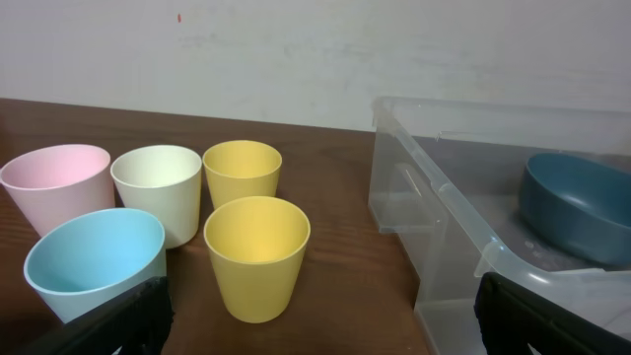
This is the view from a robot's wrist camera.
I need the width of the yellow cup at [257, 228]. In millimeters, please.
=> about 68 mm
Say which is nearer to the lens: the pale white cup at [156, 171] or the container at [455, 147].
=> the pale white cup
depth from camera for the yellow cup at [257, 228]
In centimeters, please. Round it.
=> about 27 cm
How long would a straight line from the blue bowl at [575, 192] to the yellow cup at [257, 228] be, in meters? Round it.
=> about 0.42 m
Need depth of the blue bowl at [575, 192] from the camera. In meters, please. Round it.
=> about 0.42 m
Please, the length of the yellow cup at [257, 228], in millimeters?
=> about 98 mm
